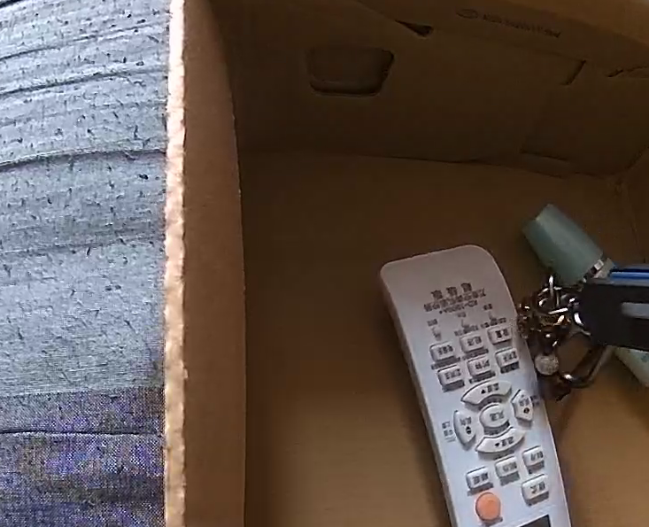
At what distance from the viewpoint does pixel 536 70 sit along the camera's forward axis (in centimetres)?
19.5

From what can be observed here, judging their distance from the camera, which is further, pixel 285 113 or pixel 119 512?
pixel 285 113

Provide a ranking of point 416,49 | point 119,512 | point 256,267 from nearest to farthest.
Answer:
1. point 119,512
2. point 416,49
3. point 256,267

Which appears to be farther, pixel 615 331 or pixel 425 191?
pixel 425 191

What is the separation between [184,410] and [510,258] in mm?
185

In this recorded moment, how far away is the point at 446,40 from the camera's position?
0.601ft

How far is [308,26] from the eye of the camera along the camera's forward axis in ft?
0.572

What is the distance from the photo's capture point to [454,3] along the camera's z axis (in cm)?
16.6

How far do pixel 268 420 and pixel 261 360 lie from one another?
2.2cm

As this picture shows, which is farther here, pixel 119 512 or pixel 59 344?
pixel 59 344

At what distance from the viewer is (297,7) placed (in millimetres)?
166

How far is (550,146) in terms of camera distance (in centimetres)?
24.0

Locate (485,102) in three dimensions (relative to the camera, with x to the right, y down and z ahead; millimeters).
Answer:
(68, -69, 213)

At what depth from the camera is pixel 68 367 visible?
18.5 cm

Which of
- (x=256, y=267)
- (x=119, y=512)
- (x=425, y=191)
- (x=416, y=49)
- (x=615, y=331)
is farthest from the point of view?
(x=425, y=191)

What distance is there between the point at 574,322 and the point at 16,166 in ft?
0.787

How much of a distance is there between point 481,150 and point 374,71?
0.070 meters

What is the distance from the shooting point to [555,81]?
0.200 m

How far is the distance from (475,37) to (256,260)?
0.121m

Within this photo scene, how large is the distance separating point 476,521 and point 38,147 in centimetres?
23.9

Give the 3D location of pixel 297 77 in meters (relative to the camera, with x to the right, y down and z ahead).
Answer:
(-0.007, -0.070, 0.196)

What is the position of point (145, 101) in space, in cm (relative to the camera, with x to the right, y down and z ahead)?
(-7.8, -8.0, 24.0)

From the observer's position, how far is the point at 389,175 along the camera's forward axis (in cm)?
23.7
